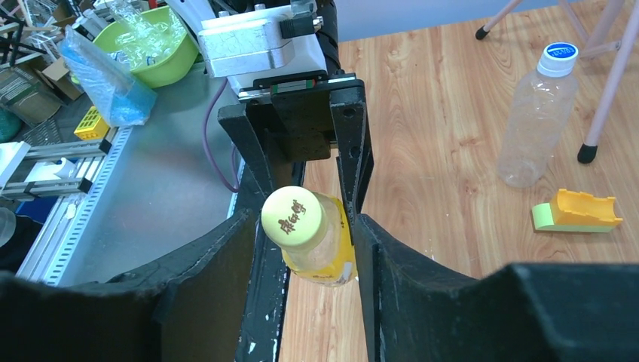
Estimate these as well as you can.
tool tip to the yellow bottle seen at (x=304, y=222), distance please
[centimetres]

~0.2 centimetres

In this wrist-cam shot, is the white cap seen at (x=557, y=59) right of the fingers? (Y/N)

Y

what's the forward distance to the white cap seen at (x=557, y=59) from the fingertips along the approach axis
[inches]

~8.5 inches

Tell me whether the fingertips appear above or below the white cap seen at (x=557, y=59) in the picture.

below

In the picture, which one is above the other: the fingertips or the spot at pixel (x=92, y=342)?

the fingertips

